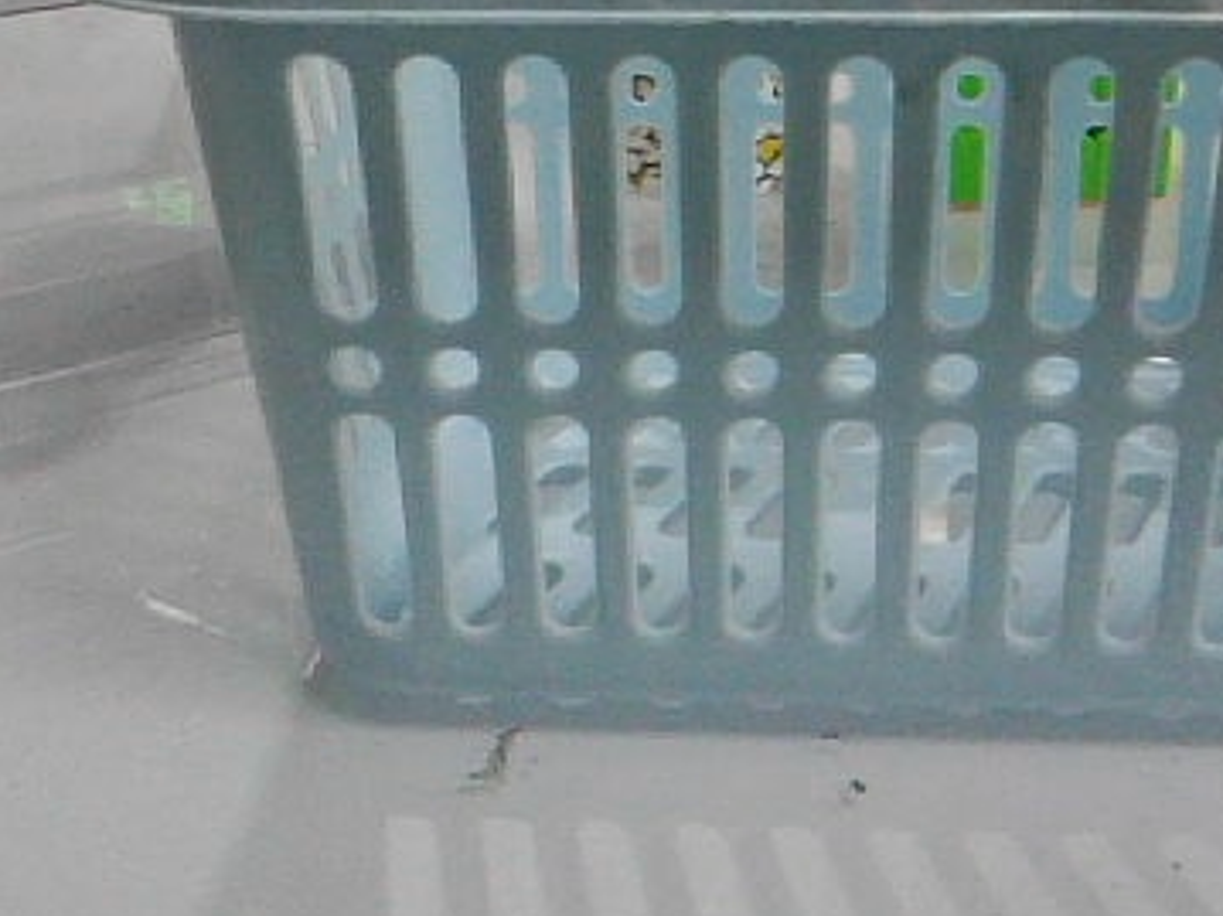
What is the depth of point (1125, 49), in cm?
28.5
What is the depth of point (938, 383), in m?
0.318
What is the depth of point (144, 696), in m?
0.376
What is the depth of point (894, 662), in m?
0.348
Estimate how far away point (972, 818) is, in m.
0.339
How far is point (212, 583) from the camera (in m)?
0.415
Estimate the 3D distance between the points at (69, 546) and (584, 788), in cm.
16.8
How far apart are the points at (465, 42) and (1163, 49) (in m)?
0.120
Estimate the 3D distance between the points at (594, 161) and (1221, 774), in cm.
18.4
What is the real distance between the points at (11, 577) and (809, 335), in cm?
23.0
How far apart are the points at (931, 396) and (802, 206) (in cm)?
4.6
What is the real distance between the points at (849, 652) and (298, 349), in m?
0.127
